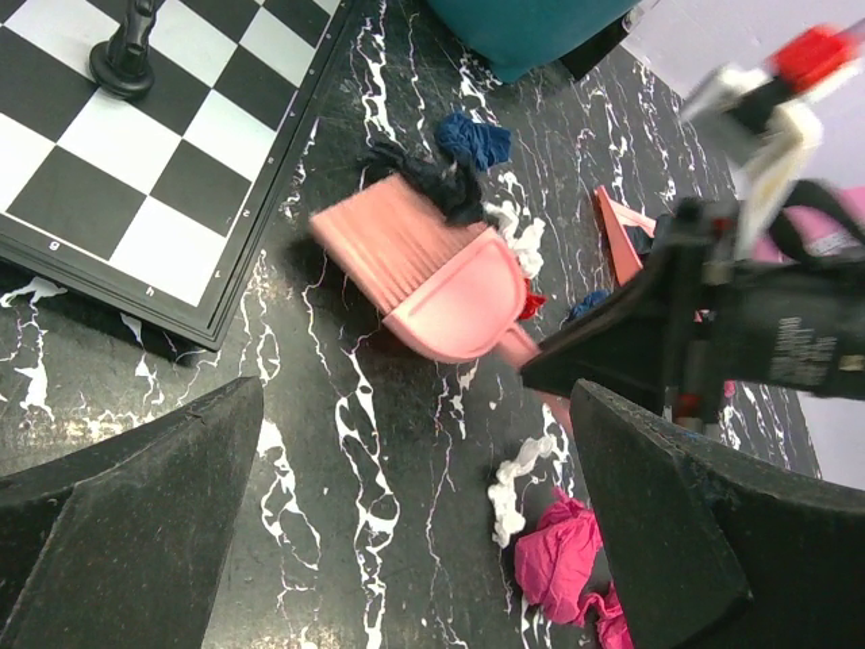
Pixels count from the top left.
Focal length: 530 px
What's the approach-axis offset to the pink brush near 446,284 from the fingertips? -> approximately 130 mm
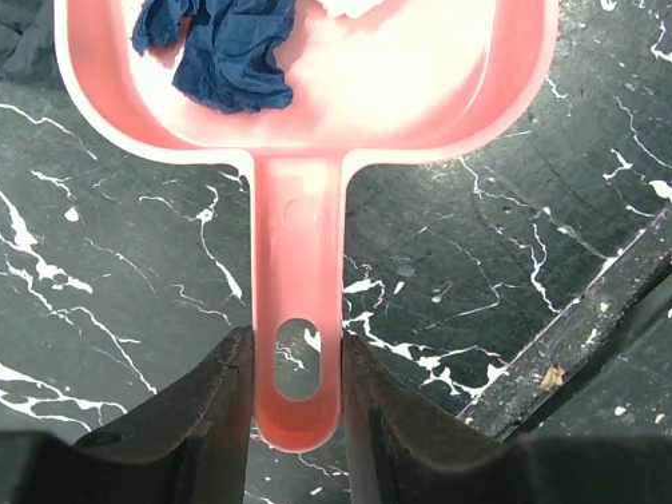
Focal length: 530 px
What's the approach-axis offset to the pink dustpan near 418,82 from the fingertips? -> approximately 71 mm
